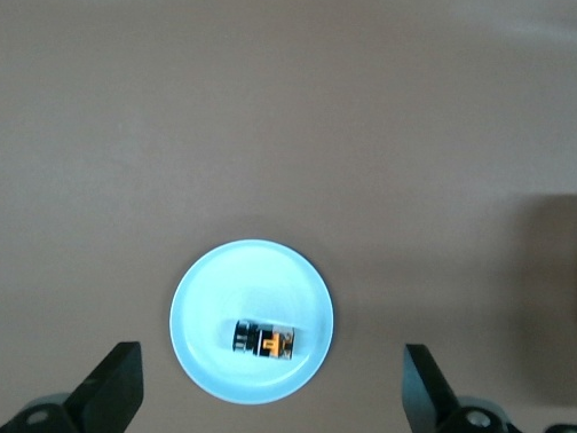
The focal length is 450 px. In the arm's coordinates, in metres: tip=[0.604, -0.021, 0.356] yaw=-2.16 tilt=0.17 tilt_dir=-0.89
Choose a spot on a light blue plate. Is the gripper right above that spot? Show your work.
Light blue plate: at (259, 281)
Where the gripper would land: (277, 277)
Error right in the picture ≈ -0.021 m
Error up in the picture ≈ -0.004 m
Picture right, in the arm's axes = (cos(yaw), sin(yaw)) = (cos(-2.16), sin(-2.16)) = (-0.556, -0.831)
Picture up, in the arm's axes = (-sin(yaw), cos(yaw)) = (0.831, -0.556)
Move = error right × picture right + error up × picture up = -0.021 × (-0.556, -0.831) + (-0.004) × (0.831, -0.556) = (0.008, 0.020) m
Goal = tip + move = (0.604, -0.021) + (0.008, 0.020) = (0.612, -0.001) m
Length of the move = √(0.008² + 0.020²) = 0.022 m
Lined up (within 0.02 m)? 0.022 ≥ 0.02, so no
